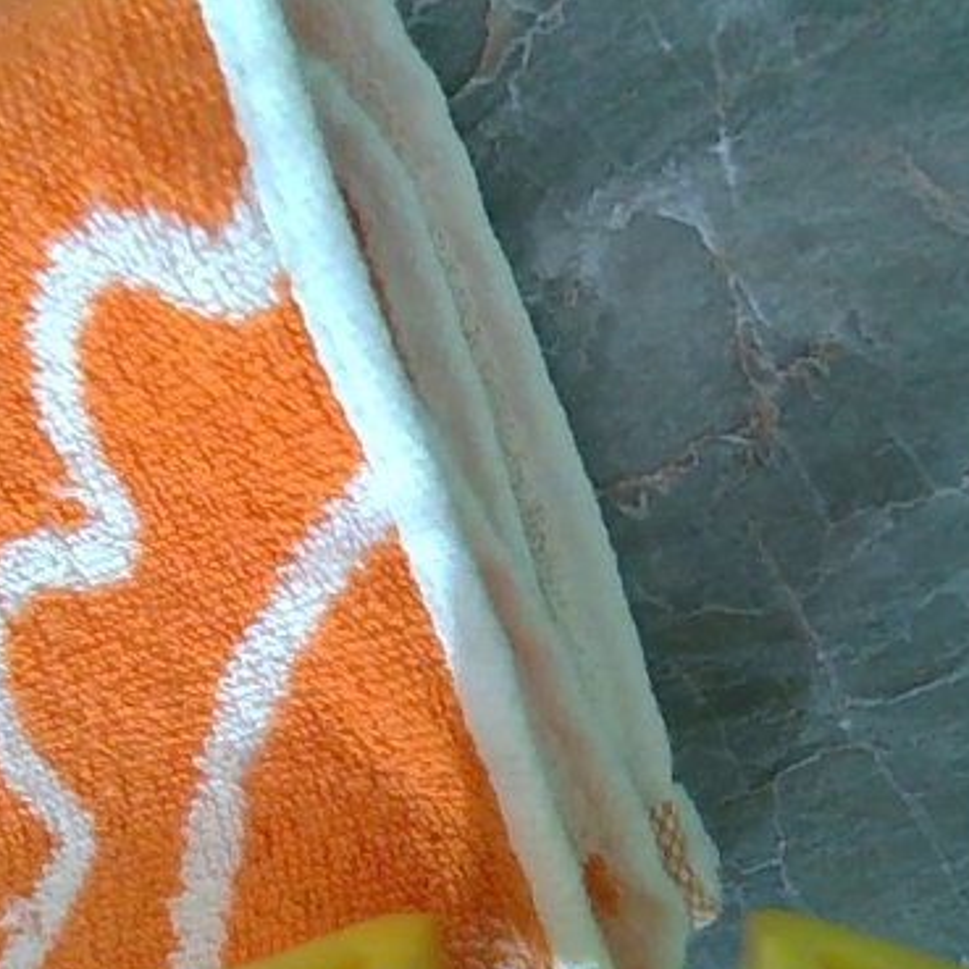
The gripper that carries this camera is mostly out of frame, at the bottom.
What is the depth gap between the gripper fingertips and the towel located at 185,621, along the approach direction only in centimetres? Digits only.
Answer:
2.3
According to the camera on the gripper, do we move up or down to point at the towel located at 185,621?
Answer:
up
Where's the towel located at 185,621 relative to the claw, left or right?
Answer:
left
